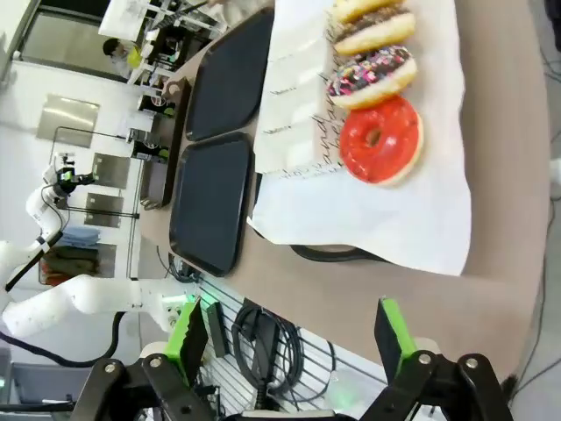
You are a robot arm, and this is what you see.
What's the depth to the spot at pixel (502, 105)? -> 22.7 cm
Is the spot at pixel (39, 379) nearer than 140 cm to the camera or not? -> no
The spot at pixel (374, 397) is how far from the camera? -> 44.1 cm
